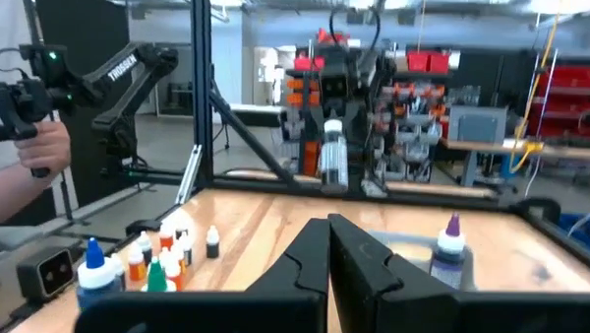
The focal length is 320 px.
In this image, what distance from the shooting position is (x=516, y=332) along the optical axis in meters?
0.036

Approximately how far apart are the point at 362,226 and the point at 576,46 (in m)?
5.112

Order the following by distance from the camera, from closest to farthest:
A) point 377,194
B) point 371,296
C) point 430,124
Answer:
point 371,296 → point 377,194 → point 430,124

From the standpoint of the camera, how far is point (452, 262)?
35.0cm

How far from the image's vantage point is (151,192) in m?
3.085

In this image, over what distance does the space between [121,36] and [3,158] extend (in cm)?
144.1

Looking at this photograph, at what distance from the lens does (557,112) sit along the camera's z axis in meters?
3.563

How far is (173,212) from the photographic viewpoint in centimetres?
63.7

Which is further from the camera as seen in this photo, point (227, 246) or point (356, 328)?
point (227, 246)

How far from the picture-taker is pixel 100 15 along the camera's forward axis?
8.583 feet

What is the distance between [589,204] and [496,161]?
0.871 meters

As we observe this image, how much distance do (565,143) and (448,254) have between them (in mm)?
2496

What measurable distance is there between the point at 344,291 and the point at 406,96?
7.331 ft

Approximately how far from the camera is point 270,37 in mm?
4691

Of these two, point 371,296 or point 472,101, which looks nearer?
point 371,296

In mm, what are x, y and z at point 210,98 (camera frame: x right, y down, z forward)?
(-191, -155, 726)

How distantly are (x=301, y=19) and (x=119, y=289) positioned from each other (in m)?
4.896

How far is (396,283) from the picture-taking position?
0.199 ft

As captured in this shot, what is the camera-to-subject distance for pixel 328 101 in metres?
0.512

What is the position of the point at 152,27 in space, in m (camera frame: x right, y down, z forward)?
(-2.065, -2.021, 4.636)

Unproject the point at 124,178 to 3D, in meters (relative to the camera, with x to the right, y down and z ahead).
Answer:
(-0.443, 0.032, 0.825)

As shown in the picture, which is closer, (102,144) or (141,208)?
(102,144)

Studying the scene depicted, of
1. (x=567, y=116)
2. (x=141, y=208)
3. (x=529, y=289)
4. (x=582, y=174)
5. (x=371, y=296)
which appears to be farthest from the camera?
(x=582, y=174)
